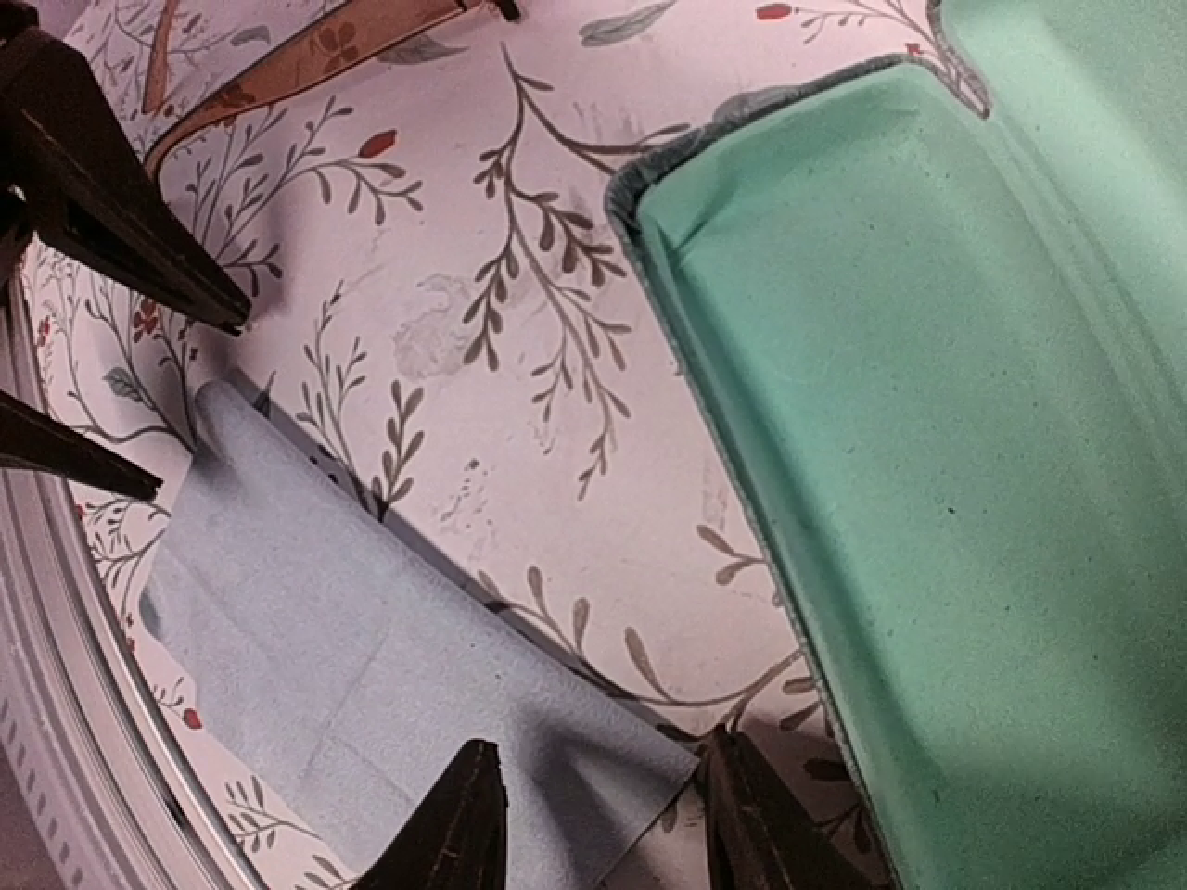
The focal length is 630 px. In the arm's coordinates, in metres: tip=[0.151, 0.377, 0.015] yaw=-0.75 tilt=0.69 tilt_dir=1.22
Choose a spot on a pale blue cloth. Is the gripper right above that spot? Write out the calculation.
Pale blue cloth: at (344, 666)
Spot straight below the gripper: (616, 753)
Offset right in the image ≈ -0.058 m
Offset up in the image ≈ 0.012 m
Image right, in the arm's axes = (cos(yaw), sin(yaw)) = (cos(-0.75), sin(-0.75)) = (0.732, -0.682)
Image up, in the arm's axes = (-sin(yaw), cos(yaw)) = (0.682, 0.732)
Move = offset right × image right + offset up × image up = -0.058 × (0.732, -0.682) + 0.012 × (0.682, 0.732) = (-0.034, 0.048) m
Target = tip + move = (0.151, 0.377) + (-0.034, 0.048) = (0.117, 0.425) m
Distance to move = √((-0.034)² + 0.048²) = 0.059 m
Lined up (within 0.02 m)? 0.059 ≥ 0.02, so no
